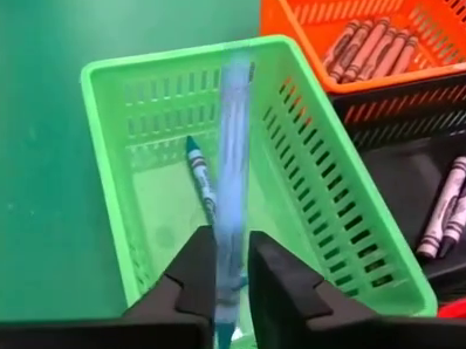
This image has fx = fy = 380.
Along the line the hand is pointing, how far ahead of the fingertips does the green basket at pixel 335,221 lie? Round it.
0.07 meters

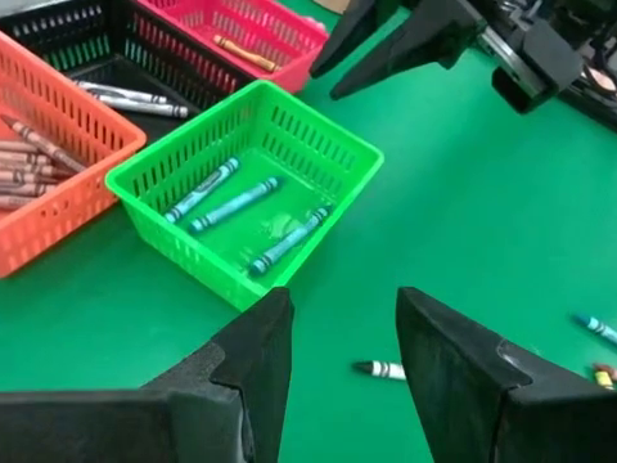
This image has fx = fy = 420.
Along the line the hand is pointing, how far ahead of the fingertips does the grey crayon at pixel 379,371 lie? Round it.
0.12 meters

